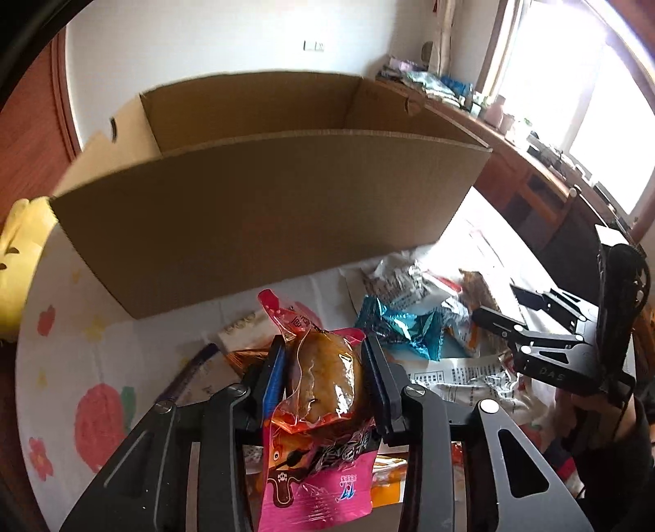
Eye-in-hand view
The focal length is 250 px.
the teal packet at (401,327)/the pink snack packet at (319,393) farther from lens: the teal packet
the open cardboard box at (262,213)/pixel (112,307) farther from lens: pixel (112,307)
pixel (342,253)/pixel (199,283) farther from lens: pixel (342,253)
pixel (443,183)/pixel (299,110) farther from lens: pixel (299,110)
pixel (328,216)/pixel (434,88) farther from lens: pixel (434,88)
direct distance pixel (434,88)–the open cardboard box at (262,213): 1677 millimeters
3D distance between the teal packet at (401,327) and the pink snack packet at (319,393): 129 millimeters
